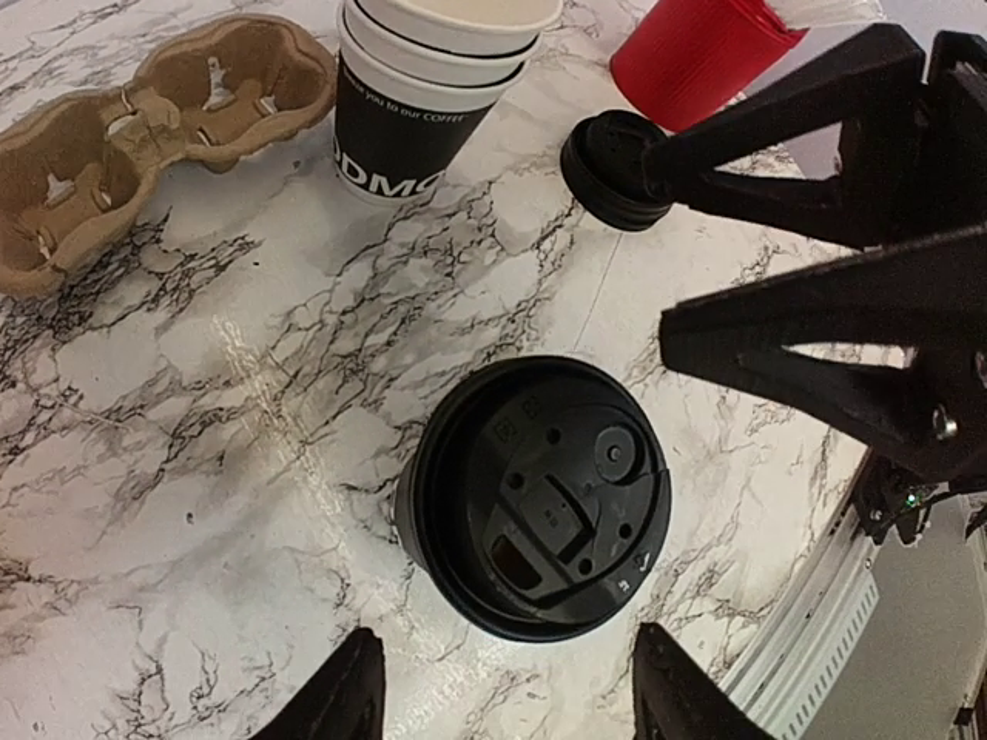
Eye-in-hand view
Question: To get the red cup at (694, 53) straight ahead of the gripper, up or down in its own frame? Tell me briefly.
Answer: Shift up.

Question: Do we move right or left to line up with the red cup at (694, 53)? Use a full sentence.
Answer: Measured against the claw, the red cup at (694, 53) lies right.

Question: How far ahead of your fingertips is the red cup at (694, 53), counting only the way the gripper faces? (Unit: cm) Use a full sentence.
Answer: Projected onto the approach axis, the distance from the fingertips to the red cup at (694, 53) comes to 35.2 cm.

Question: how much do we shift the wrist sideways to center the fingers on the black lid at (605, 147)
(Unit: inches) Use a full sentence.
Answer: The lateral move that lines the hand up with the black lid at (605, 147) is 2.6 in right.

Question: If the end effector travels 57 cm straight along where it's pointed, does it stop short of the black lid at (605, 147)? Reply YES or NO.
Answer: NO.

